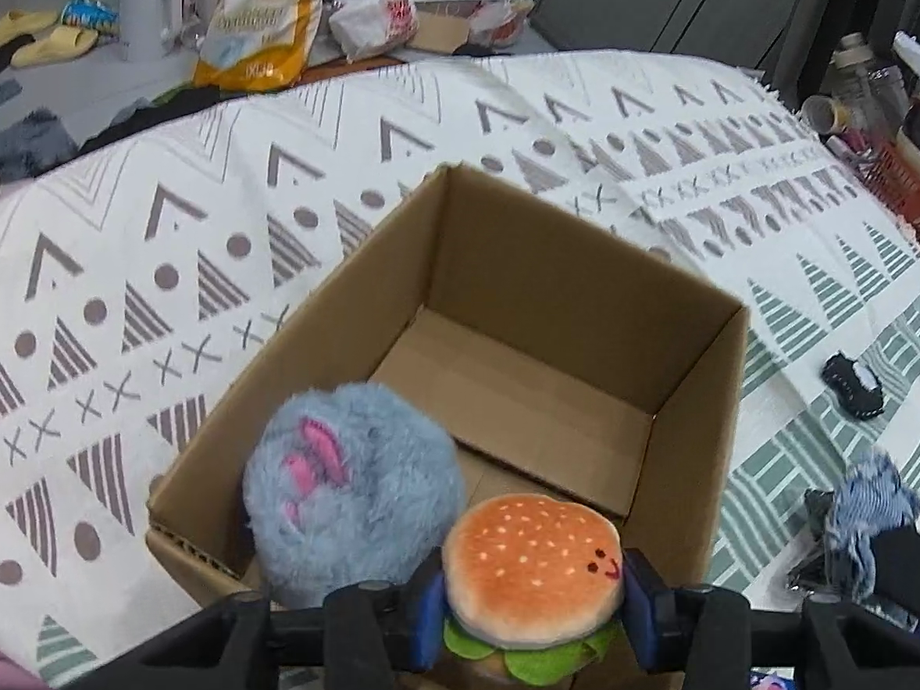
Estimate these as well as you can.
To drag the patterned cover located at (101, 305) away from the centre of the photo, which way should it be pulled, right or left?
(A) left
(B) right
(A)
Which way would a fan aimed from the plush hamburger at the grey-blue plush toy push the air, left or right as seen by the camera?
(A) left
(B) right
(A)
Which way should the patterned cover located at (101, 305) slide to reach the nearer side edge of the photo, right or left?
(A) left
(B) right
(A)
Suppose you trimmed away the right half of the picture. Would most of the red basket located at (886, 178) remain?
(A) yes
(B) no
(B)
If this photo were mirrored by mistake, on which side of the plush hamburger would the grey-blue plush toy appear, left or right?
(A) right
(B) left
(A)
